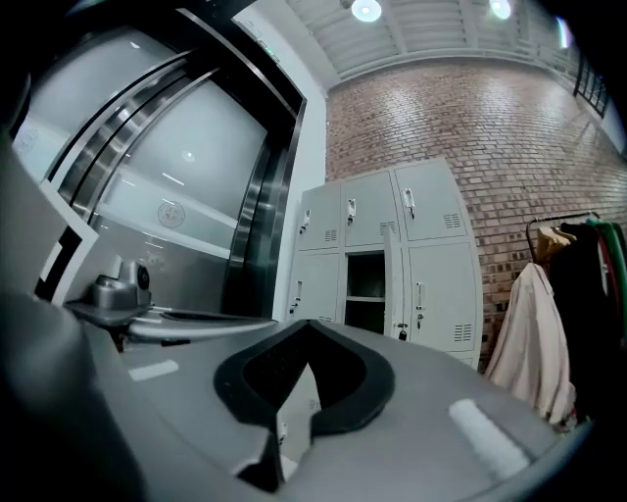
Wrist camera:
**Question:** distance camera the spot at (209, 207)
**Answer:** about 68.6 centimetres

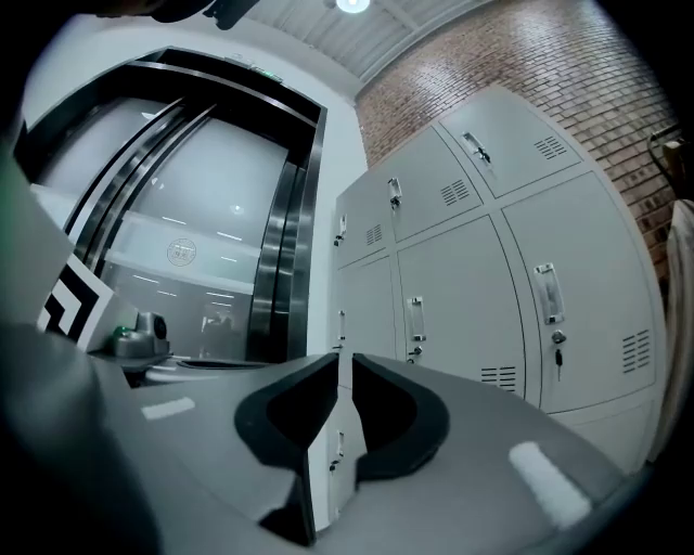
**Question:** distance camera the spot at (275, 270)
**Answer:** about 77.1 centimetres

